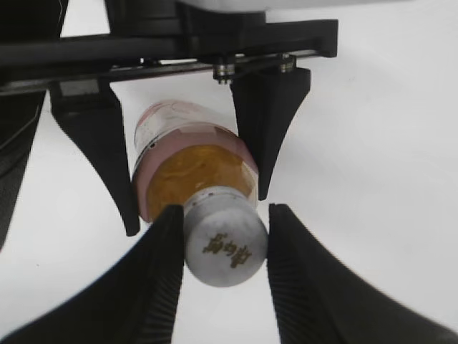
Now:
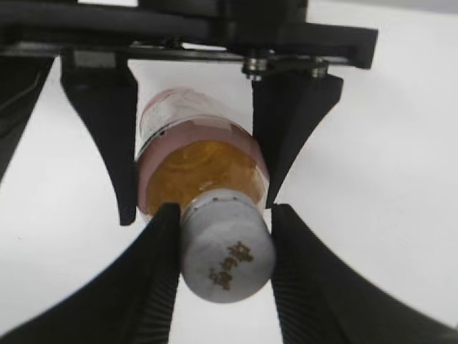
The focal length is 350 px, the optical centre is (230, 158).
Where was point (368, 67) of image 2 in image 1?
[335, 55]
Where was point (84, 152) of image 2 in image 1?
[86, 175]
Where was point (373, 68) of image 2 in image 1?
[352, 52]
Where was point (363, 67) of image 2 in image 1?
[330, 56]
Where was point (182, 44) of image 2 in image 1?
[159, 61]
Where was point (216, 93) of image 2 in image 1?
[204, 100]
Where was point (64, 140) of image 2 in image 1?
[65, 166]
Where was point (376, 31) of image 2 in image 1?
[336, 20]
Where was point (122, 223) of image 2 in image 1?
[128, 234]
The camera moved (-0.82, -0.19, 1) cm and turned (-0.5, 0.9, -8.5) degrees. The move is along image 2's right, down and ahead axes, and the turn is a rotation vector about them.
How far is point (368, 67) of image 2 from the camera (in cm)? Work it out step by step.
Same point in image 1: (335, 55)
Lens distortion: small
With the camera's turn undone = (335, 55) rotated by (0.5, -0.9, 8.5) degrees = (344, 68)
Parallax in x = 344 - 368 = -24 px
Pixels from centre = 344 - 230 = 114 px
Depth = (focal length * move right - pixels from centre * move ahead) / parallax = (350 * (-0.82) - 114 * 1) / (-24) = (-287 - 114) / (-24) = -401 / (-24) = 16.7 cm
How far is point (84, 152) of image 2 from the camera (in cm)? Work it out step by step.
Same point in image 1: (86, 175)
Lens distortion: small
With the camera's turn undone = (86, 175) rotated by (0.5, -0.9, 8.5) degrees = (79, 150)
Parallax in x = 79 - 84 = -5 px, too small to triangulate
Depth ~ 30.6 cm
